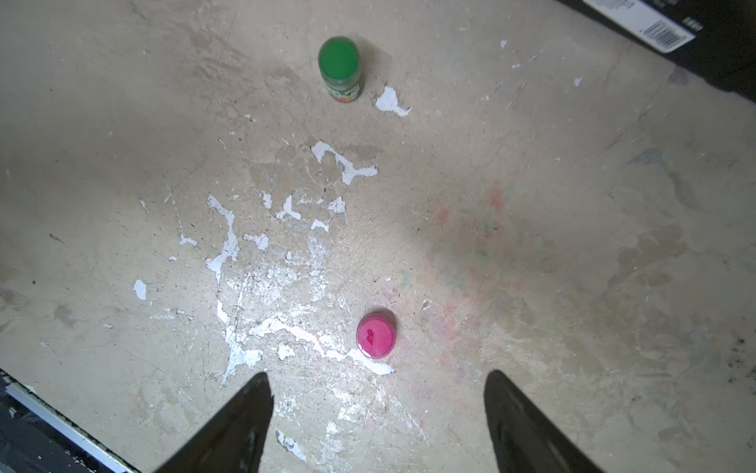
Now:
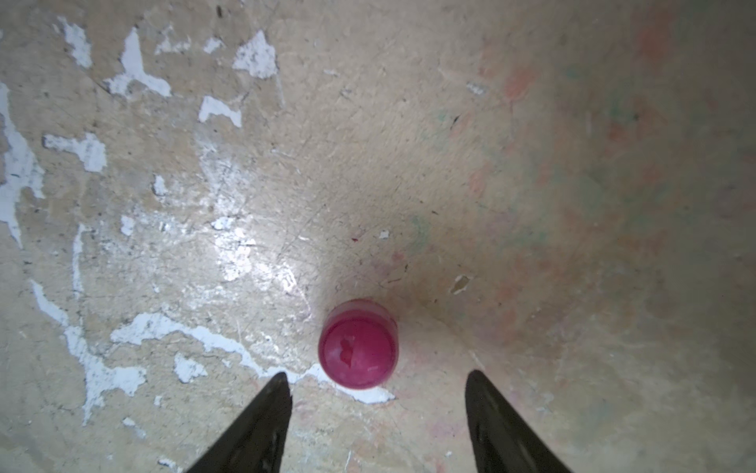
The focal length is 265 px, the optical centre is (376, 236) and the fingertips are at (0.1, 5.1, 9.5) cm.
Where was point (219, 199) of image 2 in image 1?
[314, 262]
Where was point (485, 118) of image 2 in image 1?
[431, 229]
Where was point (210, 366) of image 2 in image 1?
[296, 350]
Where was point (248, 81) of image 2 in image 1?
[333, 214]
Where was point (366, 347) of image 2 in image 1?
[380, 333]
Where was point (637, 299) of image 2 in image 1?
[515, 314]
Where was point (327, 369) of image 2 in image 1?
[360, 346]
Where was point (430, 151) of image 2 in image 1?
[408, 242]
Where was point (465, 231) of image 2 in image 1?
[426, 278]
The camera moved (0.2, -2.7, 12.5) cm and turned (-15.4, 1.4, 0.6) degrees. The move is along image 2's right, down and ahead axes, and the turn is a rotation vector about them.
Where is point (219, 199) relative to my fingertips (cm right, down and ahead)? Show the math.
Match in image 1: (314, 262)
Lens distortion: small
Corrected for the turn = (314, 262) rotated by (15.4, -1.4, -0.6) degrees = (306, 191)
Shift in x = 306 - 219 = 87 px
Pixels from centre = 306 - 376 = -70 px
Depth = (focal length * move right - pixels from centre * move ahead) / shift = (265 * 0.2 - (-70) * 12.5) / 87 = (53 - (-875)) / 87 = 928 / 87 = 10.7 cm
Right of the camera = (x - centre x) * depth / focal length = (219 - 376) * 10.7 / 265 = -6.3 cm
Down from the camera = (y - centre y) * depth / focal length = (199 - 236) * 10.7 / 265 = -1.5 cm
From the fingertips = (right, down, depth) - fingertips = (-6.3, -1.5, 10.7) - (0.1, 5.1, 9.5) = (-6.4, -6.6, 1.2) cm
Between the fingers? no
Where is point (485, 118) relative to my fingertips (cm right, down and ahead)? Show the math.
Match in image 1: (431, 229)
Lens distortion: small
Corrected for the turn = (431, 229) rotated by (15.4, -1.4, -0.6) degrees = (426, 155)
Shift in x = 426 - 485 = -59 px
Pixels from centre = 426 - 376 = 50 px
Depth = (focal length * move right - pixels from centre * move ahead) / shift = (265 * 0.2 - 50 * 12.5) / (-59) = (53 - 625) / (-59) = -572 / (-59) = 9.7 cm
Right of the camera ~ 4.0 cm
Down from the camera ~ -4.0 cm
From the fingertips = (right, down, depth) - fingertips = (4.0, -4.0, 9.7) - (0.1, 5.1, 9.5) = (3.9, -9.1, 0.2) cm
Between the fingers? no
